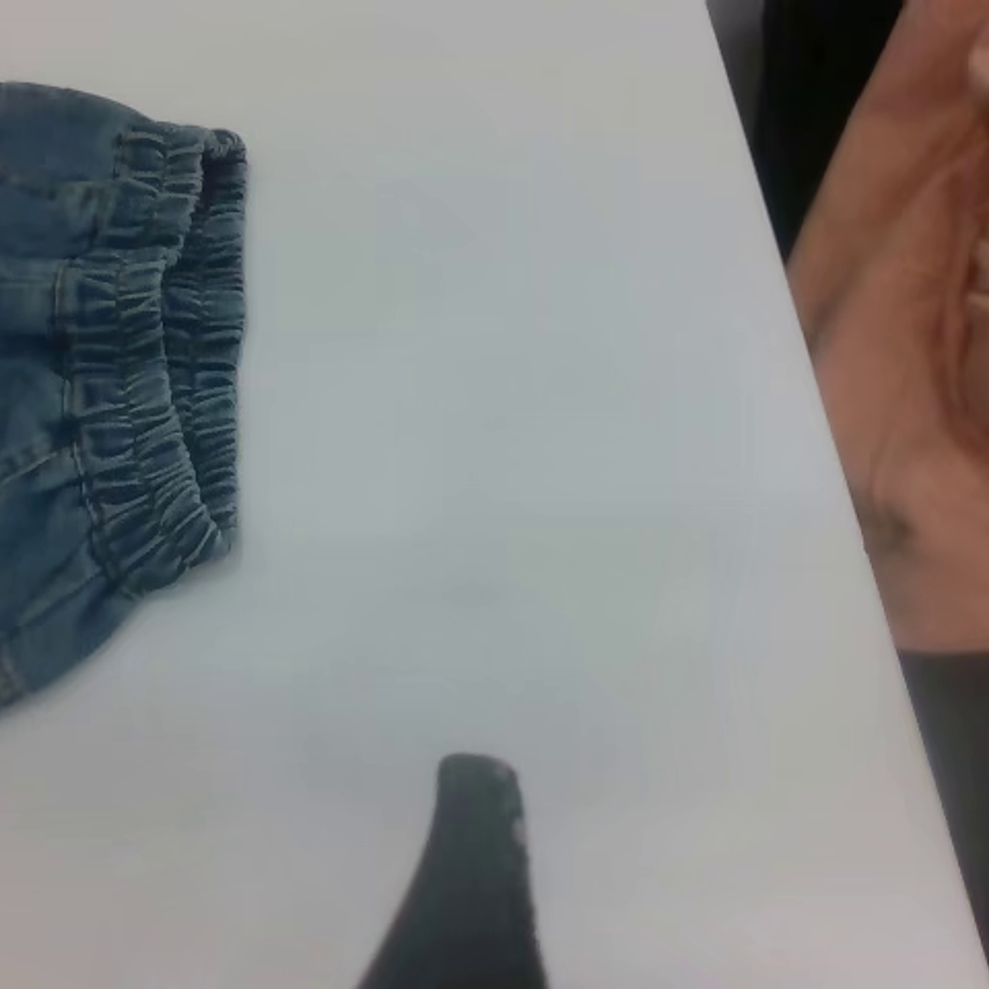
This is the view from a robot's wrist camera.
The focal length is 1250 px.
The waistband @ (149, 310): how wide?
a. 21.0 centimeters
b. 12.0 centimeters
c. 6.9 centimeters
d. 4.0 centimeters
c. 6.9 centimeters
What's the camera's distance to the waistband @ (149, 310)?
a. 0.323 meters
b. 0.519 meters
b. 0.519 meters
